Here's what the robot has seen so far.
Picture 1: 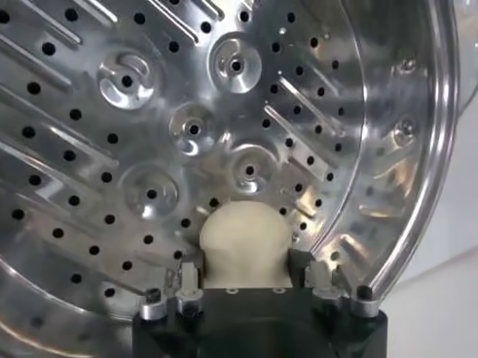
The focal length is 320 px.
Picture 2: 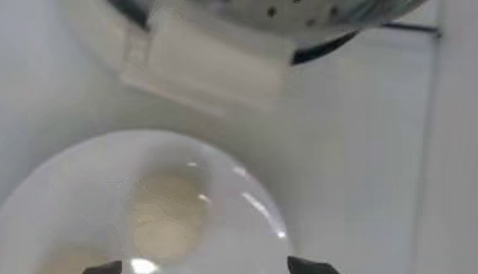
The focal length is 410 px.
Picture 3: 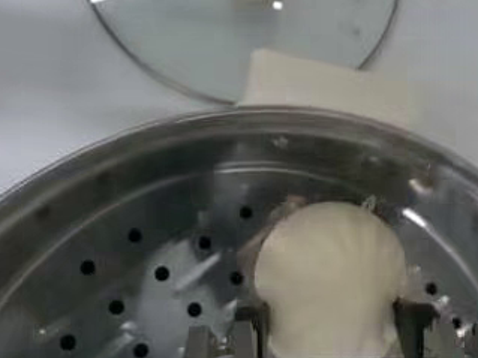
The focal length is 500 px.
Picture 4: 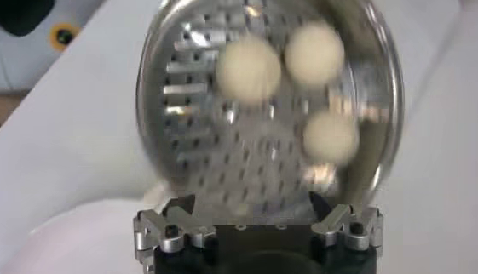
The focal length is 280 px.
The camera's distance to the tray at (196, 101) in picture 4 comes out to 31.7 centimeters.
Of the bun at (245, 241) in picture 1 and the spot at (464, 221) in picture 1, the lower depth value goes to the bun at (245, 241) in picture 1.
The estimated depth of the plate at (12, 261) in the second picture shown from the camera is 32.4 centimeters.
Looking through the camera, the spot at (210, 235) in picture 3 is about 24.9 centimeters away.
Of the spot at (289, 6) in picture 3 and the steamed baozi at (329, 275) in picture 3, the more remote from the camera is the spot at (289, 6) in picture 3.
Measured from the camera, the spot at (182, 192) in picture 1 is 22.3 centimeters away.
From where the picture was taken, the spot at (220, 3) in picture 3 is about 43.8 centimeters away.
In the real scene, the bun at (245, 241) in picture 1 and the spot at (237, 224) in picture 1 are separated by 1.4 centimeters, point to point.
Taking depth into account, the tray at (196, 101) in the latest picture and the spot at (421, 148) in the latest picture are 47.9 centimeters apart.
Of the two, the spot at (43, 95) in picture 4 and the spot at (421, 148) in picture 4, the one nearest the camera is the spot at (43, 95) in picture 4.
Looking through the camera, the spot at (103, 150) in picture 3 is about 21.3 centimeters away.
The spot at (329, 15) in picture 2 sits 32.5 centimeters from the camera.
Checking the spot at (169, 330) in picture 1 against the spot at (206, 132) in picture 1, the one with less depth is the spot at (169, 330) in picture 1.
